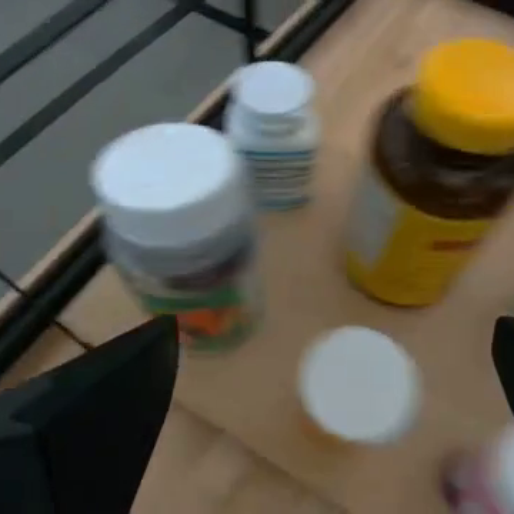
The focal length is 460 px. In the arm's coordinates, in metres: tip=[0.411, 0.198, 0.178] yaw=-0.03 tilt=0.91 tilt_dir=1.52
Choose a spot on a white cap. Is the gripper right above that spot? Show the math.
White cap: pixel (360, 373)
Going straight down, the gripper lands at: (329, 419)
Offset right in the image ~ 0.012 m
Offset up in the image ~ 0.017 m
Image right, in the arm's axes = (cos(yaw), sin(yaw)) = (cos(-0.03), sin(-0.03)) = (1.000, -0.030)
Image up, in the arm's axes = (-sin(yaw), cos(yaw)) = (0.030, 1.000)
Move = offset right * image right + offset up * image up = 0.012 * (1.000, -0.030) + 0.017 * (0.030, 1.000) = (0.013, 0.017) m
Target = tip + move = (0.411, 0.198) + (0.013, 0.017) = (0.424, 0.215) m
Distance to move = sqrt(0.013**2 + 0.017**2) = 0.021 m
Lined up (within 0.02 m)? 0.021 >= 0.02, so no
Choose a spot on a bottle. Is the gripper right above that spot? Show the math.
Bottle: pixel (449, 166)
Going straight down, the gripper lands at: (329, 419)
Offset right in the image ~ 0.046 m
Offset up in the image ~ 0.083 m
Image right, in the arm's axes = (cos(yaw), sin(yaw)) = (cos(-0.03), sin(-0.03)) = (1.000, -0.030)
Image up, in the arm's axes = (-sin(yaw), cos(yaw)) = (0.030, 1.000)
Move = offset right * image right + offset up * image up = 0.046 * (1.000, -0.030) + 0.083 * (0.030, 1.000) = (0.048, 0.082) m
Target = tip + move = (0.411, 0.198) + (0.048, 0.082) = (0.459, 0.280) m
Distance to move = sqrt(0.048**2 + 0.082**2) = 0.095 m
Lined up (within 0.02 m)? 0.095 >= 0.02, so no
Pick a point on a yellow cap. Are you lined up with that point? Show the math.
Yellow cap: pixel (480, 99)
Going straight down, the gripper lands at: (329, 419)
Offset right in the image ~ 0.051 m
Offset up in the image ~ 0.091 m
Image right, in the arm's axes = (cos(yaw), sin(yaw)) = (cos(-0.03), sin(-0.03)) = (1.000, -0.030)
Image up, in the arm's axes = (-sin(yaw), cos(yaw)) = (0.030, 1.000)
Move = offset right * image right + offset up * image up = 0.051 * (1.000, -0.030) + 0.091 * (0.030, 1.000) = (0.054, 0.089) m
Target = tip + move = (0.411, 0.198) + (0.054, 0.089) = (0.465, 0.287) m
Distance to move = sqrt(0.054**2 + 0.089**2) = 0.104 m
Lined up (within 0.02 m)? 0.104 >= 0.02, so no
